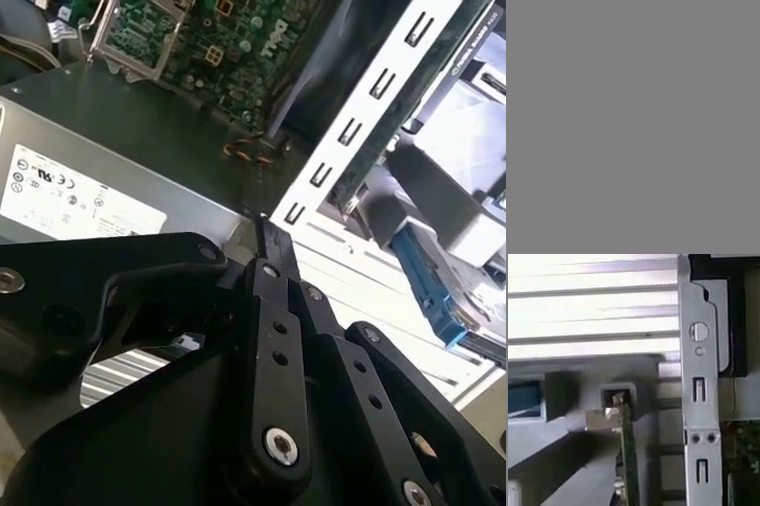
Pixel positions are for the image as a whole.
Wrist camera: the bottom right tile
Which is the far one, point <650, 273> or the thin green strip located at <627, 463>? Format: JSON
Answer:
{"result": "point <650, 273>"}
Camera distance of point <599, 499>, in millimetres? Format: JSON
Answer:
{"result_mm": 386}
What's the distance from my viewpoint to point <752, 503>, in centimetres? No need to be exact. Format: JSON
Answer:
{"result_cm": 13}
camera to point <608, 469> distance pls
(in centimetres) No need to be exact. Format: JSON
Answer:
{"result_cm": 38}
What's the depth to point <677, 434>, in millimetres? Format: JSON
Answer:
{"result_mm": 378}
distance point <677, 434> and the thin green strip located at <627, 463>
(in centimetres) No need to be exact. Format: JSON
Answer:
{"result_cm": 8}
